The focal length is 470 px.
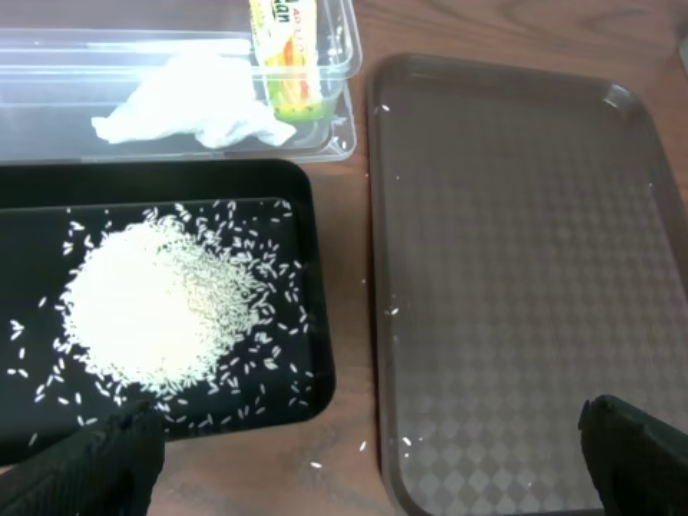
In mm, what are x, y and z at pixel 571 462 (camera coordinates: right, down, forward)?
(164, 147, 324)

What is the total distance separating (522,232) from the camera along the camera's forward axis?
396 mm

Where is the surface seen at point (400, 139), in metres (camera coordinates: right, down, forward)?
(0.051, -0.106, 0.416)

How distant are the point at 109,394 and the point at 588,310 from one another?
0.362 meters

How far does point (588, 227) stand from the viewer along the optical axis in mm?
409

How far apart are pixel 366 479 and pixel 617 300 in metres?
0.256

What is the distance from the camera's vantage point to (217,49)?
0.419 meters

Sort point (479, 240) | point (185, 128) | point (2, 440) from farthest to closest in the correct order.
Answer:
point (479, 240) → point (185, 128) → point (2, 440)

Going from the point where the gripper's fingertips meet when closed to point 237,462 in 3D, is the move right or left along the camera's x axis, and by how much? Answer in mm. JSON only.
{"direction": "left", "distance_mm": 72}

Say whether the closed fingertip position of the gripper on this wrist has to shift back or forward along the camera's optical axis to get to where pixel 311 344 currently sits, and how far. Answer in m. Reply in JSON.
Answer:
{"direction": "forward", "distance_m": 0.238}

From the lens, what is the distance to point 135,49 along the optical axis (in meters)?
0.411

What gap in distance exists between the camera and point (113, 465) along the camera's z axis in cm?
8.1

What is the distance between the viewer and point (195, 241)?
0.351 meters

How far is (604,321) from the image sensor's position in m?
0.373

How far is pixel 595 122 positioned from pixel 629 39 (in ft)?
0.512

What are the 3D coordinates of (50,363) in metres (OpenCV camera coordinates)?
(-0.187, 0.067, 0.305)

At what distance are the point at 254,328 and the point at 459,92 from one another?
0.300 m

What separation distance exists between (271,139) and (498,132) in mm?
215

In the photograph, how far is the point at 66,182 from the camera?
33.1 cm

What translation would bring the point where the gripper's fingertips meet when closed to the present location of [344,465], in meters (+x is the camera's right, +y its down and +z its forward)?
(-0.003, 0.103, 0.211)

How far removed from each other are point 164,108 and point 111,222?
93 millimetres

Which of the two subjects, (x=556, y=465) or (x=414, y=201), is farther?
(x=414, y=201)

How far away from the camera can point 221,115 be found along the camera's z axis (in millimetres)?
351

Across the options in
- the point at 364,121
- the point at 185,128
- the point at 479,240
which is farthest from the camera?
the point at 364,121

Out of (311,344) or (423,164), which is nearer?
(311,344)

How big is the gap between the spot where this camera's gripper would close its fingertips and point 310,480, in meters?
0.233

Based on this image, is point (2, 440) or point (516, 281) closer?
point (2, 440)
